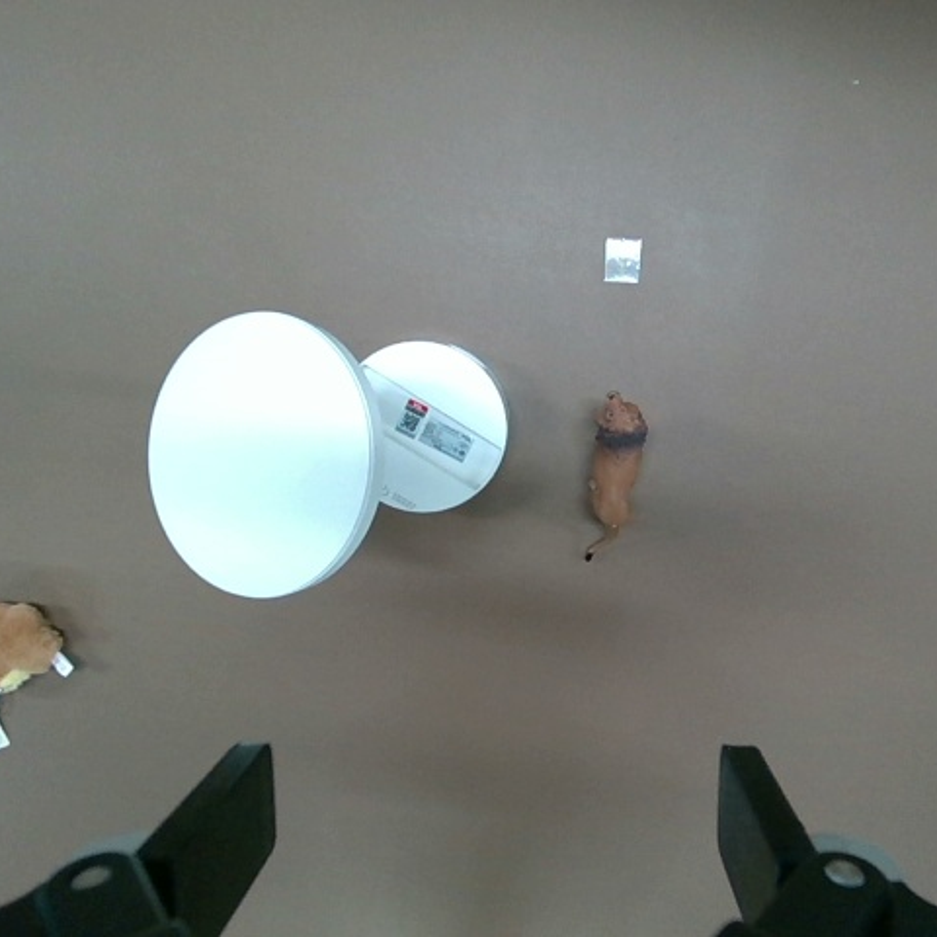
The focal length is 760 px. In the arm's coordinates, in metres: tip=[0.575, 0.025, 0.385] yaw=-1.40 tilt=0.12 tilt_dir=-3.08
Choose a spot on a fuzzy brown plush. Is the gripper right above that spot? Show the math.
Fuzzy brown plush: pixel (621, 424)
Going straight down, the gripper lands at: (539, 452)
Offset right in the image ≈ 0.054 m
Offset up in the image ≈ 0.028 m
Image right, in the arm's axes = (cos(yaw), sin(yaw)) = (cos(-1.40), sin(-1.40)) = (0.170, -0.985)
Image up, in the arm's axes = (-sin(yaw), cos(yaw)) = (0.985, 0.170)
Move = offset right × image right + offset up × image up = 0.054 × (0.170, -0.985) + 0.028 × (0.985, 0.170) = (0.037, -0.048) m
Goal = tip + move = (0.575, 0.025) + (0.037, -0.048) = (0.612, -0.023) m
Length of the move = √(0.037² + (-0.048)²) = 0.061 m
Lined up (within 0.02 m)? 0.061 ≥ 0.02, so no
